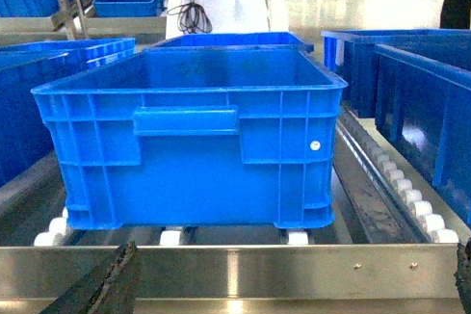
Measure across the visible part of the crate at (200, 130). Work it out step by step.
True size ~ 29.4 cm
Endpoints: (50, 132), (334, 130)
Size in pixels = sqrt((334 - 50)**2 + (132 - 130)**2) = 284 px
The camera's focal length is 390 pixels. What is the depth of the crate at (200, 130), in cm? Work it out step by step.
Distance from the camera = focal length * true size / size in pixels = 390 * 29.4 / 284 = 40.4 cm
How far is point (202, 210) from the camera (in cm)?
43.5
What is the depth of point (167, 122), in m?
0.37
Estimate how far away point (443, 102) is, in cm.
50.2
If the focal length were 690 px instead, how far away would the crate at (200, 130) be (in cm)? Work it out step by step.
Distance from the camera = focal length * true size / size in pixels = 690 * 29.4 / 284 = 71.4 cm
